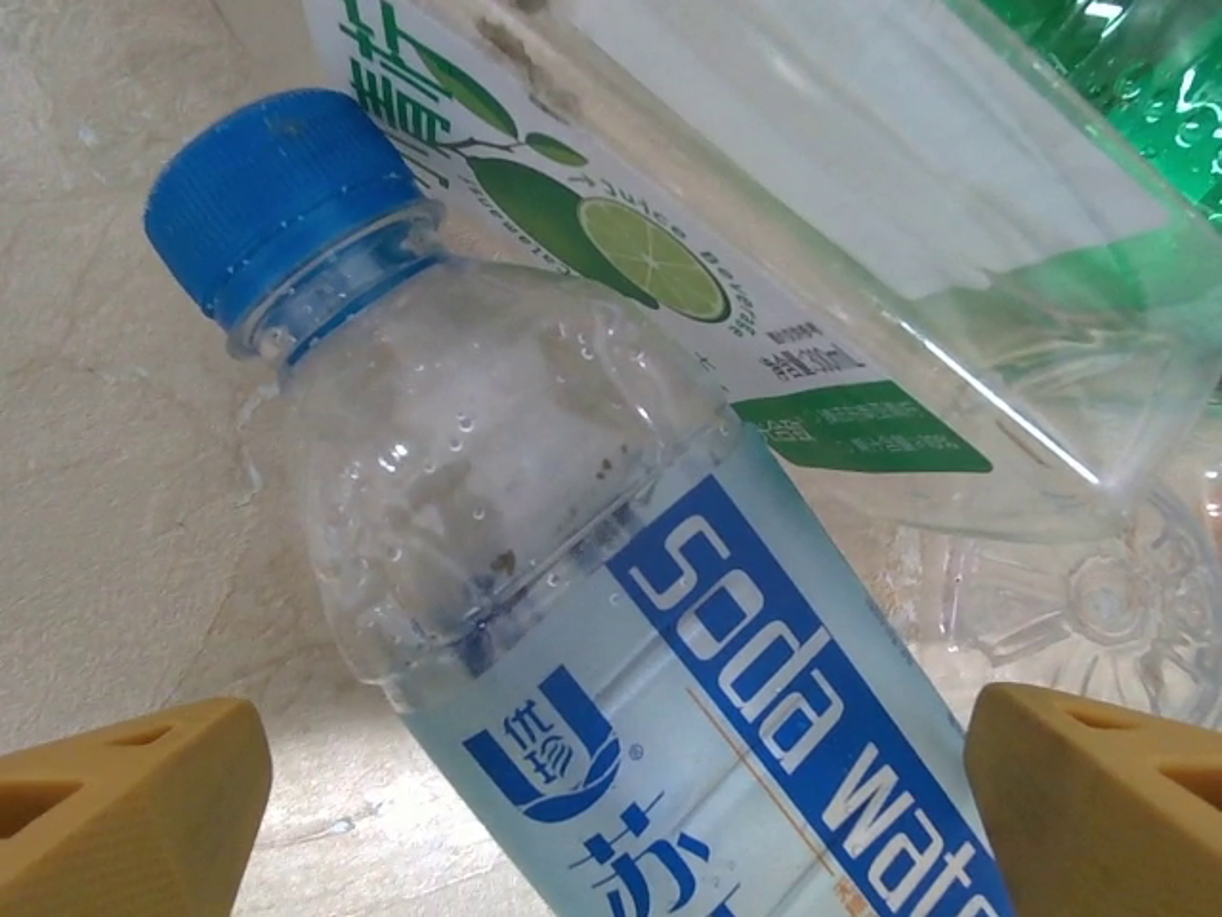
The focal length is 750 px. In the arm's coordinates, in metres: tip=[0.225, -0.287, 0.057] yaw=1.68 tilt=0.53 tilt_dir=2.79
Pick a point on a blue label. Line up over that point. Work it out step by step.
Blue label: at (707, 581)
Where the gripper would land: (609, 725)
Offset right in the picture ≈ 0.007 m
Offset up in the picture ≈ 0.020 m
Picture right, in the arm's axes = (cos(yaw), sin(yaw)) = (cos(1.68), sin(1.68)) = (-0.109, 0.994)
Picture up, in the arm's axes = (-sin(yaw), cos(yaw)) = (-0.994, -0.109)
Move = offset right × picture right + offset up × picture up = 0.007 × (-0.109, 0.994) + 0.020 × (-0.994, -0.109) = (-0.021, 0.005) m
Goal = tip + move = (0.225, -0.287) + (-0.021, 0.005) = (0.204, -0.282) m
Length of the move = √((-0.021)² + 0.005²) = 0.022 m
Lined up already (within 0.02 m)? 0.022 ≥ 0.02, so no
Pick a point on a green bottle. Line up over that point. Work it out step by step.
Green bottle: at (1142, 58)
Where the gripper would land: (609, 725)
Offset right in the picture ≈ 0.067 m
Offset up in the picture ≈ 0.087 m
Picture right, in the arm's axes = (cos(yaw), sin(yaw)) = (cos(1.68), sin(1.68)) = (-0.109, 0.994)
Picture up, in the arm's axes = (-sin(yaw), cos(yaw)) = (-0.994, -0.109)
Move = offset right × picture right + offset up × picture up = 0.067 × (-0.109, 0.994) + 0.087 × (-0.994, -0.109) = (-0.094, 0.057) m
Goal = tip + move = (0.225, -0.287) + (-0.094, 0.057) = (0.131, -0.230) m
Length of the move = √((-0.094)² + 0.057²) = 0.110 m
Lined up already (within 0.02 m)? 0.110 ≥ 0.02, so no
